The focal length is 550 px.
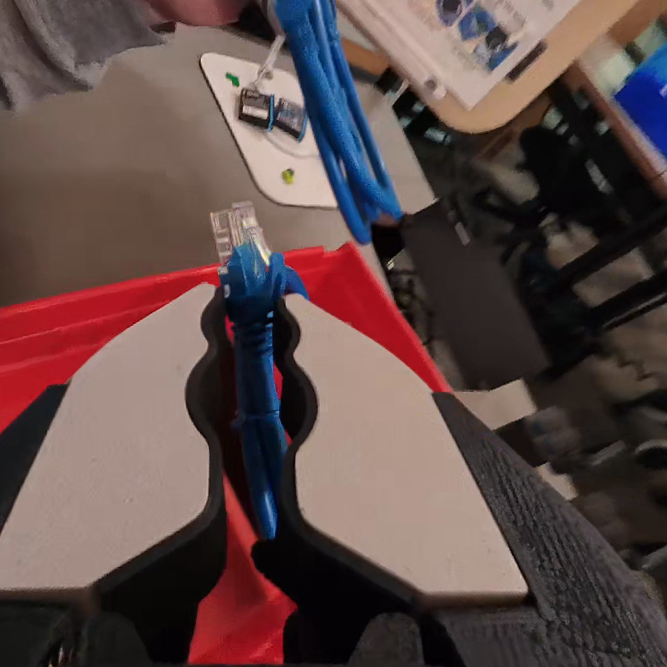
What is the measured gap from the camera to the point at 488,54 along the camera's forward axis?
53.6cm

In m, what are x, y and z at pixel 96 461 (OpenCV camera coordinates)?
(-0.035, 0.019, 0.077)

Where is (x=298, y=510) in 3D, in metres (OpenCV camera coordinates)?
(-0.005, 0.024, 0.074)

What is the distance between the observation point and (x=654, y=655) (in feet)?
0.209

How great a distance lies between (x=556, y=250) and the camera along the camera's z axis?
3009 mm

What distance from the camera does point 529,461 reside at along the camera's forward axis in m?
0.573

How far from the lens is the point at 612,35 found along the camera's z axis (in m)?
2.679

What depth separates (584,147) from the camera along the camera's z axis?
185.8 cm

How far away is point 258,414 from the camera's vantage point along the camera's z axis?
0.136 m

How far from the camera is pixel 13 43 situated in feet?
0.899

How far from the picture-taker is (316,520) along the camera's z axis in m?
0.073
